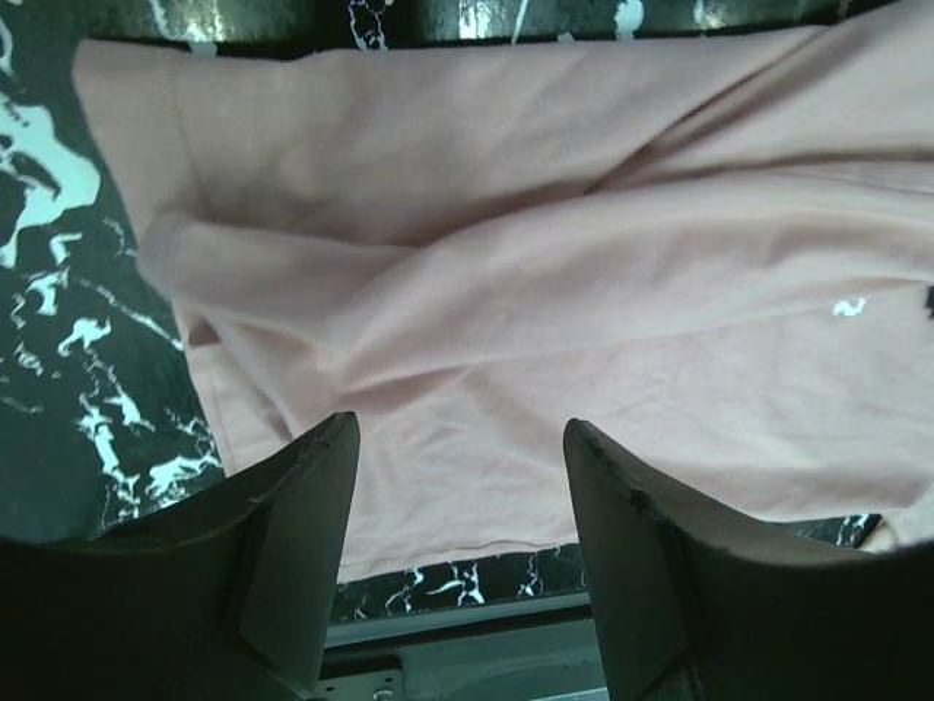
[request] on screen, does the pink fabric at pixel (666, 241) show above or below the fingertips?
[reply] The pink fabric at pixel (666, 241) appears above the fingertips in the camera image.
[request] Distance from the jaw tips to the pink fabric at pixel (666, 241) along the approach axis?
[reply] 3.1 in ahead.
